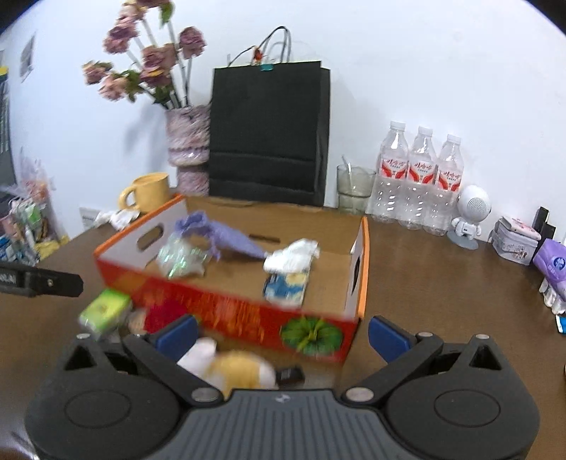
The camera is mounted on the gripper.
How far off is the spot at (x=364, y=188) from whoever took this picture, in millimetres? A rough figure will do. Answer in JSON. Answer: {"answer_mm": 525}
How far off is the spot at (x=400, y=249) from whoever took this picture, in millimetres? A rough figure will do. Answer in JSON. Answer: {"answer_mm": 458}
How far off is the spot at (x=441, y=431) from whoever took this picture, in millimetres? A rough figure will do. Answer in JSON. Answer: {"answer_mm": 38}
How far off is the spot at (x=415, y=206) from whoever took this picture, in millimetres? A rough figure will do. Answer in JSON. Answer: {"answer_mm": 517}
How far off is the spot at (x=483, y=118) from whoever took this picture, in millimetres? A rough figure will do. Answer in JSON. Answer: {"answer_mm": 394}
